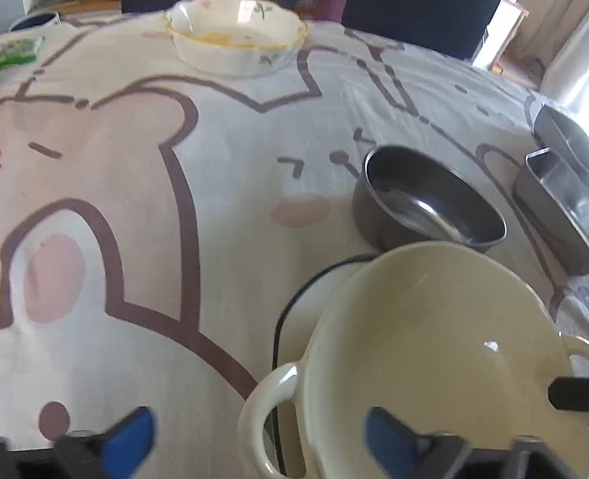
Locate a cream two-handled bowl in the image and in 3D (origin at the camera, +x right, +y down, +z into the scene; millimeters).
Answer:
(437, 359), at (81, 63, 205)

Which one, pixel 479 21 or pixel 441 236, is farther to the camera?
pixel 479 21

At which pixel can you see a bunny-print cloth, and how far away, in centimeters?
(74, 198), 25.0 centimeters

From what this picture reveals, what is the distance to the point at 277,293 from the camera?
0.796 feet

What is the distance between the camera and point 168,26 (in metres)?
0.34

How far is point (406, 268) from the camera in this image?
0.649 ft

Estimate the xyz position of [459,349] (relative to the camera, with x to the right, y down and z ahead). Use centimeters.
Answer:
(9.6, 5.9, 20.9)

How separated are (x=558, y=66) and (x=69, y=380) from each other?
10.329ft

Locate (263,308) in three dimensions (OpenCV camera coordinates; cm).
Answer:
(-1.8, 4.1, 23.5)

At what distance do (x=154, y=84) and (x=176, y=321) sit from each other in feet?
0.79

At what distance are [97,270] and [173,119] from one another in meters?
0.15

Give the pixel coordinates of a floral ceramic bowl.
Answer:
(234, 41)

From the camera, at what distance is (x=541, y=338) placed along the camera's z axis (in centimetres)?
20.9

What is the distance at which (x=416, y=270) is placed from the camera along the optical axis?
20.1cm

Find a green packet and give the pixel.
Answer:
(14, 51)

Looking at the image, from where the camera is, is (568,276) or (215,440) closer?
(215,440)

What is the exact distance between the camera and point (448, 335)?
0.687 feet

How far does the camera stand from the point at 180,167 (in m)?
0.29

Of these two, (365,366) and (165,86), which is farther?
(165,86)

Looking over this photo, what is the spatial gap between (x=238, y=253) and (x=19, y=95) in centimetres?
28.2

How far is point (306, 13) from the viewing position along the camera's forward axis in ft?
6.04
